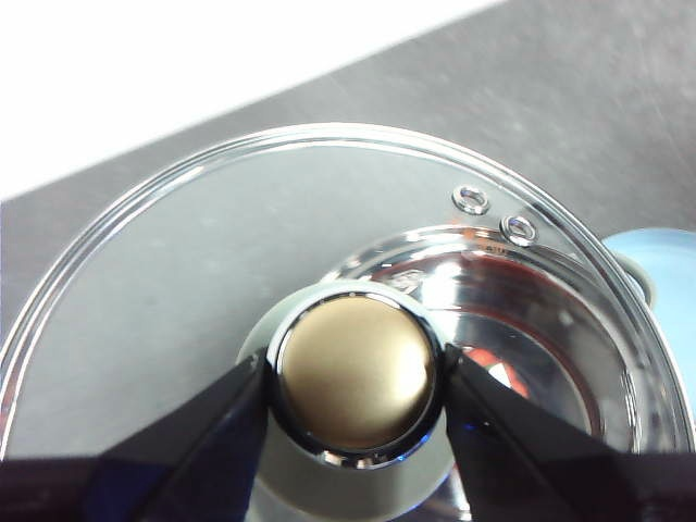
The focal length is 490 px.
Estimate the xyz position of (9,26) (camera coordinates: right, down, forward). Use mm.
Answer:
(-371, -251, 524)

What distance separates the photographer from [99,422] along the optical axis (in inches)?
19.24

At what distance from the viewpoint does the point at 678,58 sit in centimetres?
69.1

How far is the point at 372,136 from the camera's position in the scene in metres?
0.205

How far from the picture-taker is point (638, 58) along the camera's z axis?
0.703 metres

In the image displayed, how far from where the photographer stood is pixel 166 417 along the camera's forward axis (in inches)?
3.63

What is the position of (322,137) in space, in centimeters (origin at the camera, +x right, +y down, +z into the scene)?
(-1.4, -5.3, 21.0)

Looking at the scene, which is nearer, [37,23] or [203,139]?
[37,23]

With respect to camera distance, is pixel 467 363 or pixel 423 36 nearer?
pixel 467 363

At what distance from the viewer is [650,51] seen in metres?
0.708

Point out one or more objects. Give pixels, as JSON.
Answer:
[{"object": "lid", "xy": [163, 295]}]

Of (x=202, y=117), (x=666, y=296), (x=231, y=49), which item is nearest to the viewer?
(x=666, y=296)

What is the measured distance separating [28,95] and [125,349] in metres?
0.346

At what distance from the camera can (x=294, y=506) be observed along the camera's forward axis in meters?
0.119

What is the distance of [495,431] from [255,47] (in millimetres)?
691

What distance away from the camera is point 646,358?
0.175 metres

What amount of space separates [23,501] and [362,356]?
7.3 centimetres
